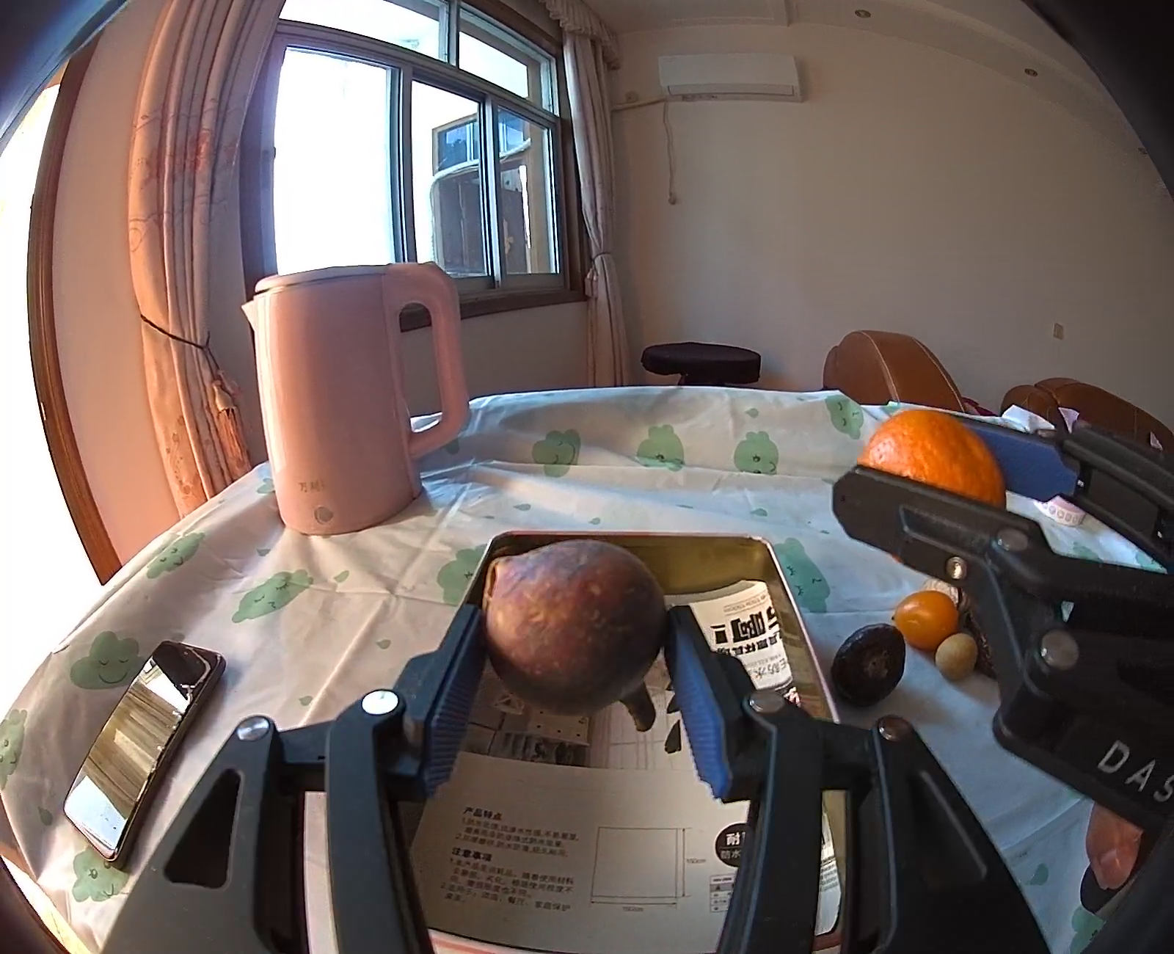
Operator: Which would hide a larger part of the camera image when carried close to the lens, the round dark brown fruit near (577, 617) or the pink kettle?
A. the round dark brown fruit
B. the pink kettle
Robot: B.
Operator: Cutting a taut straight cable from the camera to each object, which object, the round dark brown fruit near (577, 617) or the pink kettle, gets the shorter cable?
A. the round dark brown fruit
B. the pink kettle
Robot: A.
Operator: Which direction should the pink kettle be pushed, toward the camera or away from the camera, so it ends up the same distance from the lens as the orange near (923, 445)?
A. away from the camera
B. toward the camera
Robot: B.
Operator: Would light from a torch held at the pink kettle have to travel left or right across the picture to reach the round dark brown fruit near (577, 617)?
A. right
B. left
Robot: A.
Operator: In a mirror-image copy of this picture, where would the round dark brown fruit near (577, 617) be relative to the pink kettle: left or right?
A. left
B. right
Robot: A.
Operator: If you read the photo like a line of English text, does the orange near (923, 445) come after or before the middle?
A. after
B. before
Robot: A.
